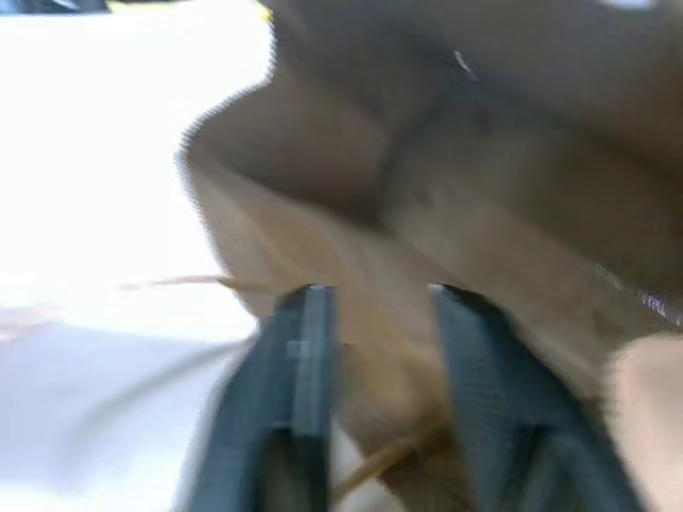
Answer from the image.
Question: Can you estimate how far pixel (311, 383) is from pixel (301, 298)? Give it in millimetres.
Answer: around 23 millimetres

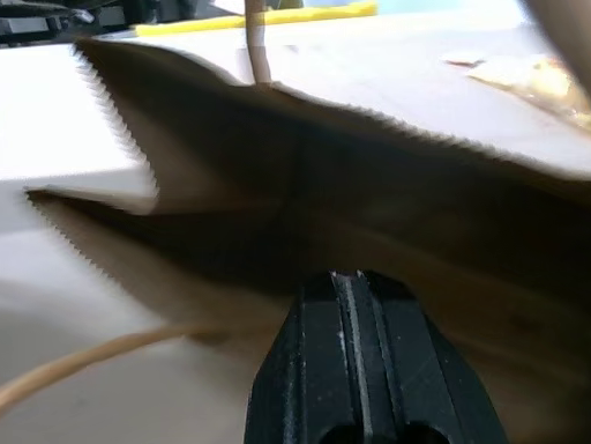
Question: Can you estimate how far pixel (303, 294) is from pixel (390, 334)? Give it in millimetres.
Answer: around 17 millimetres

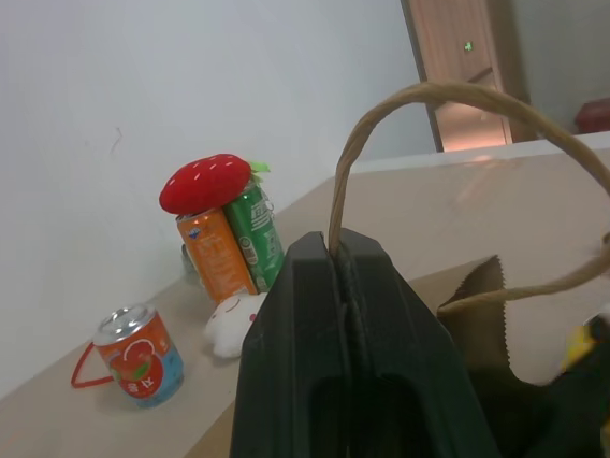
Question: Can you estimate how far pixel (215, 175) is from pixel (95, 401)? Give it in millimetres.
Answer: around 286 millimetres

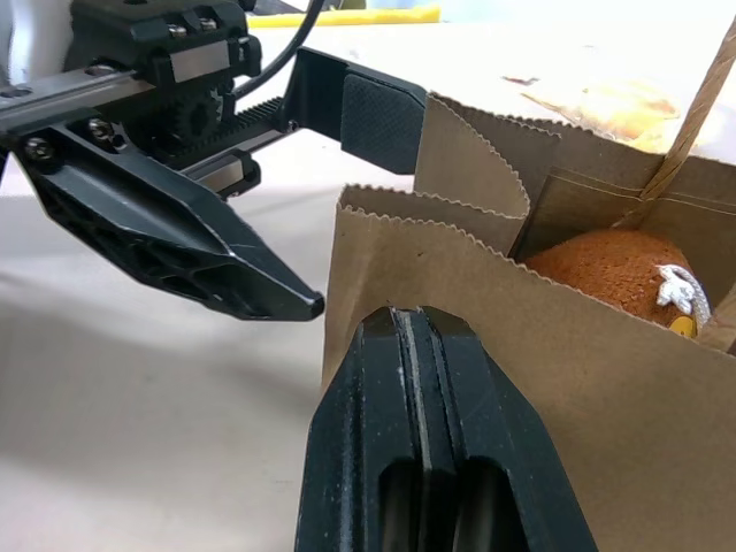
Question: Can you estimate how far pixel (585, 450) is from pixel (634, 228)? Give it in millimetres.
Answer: around 102 millimetres

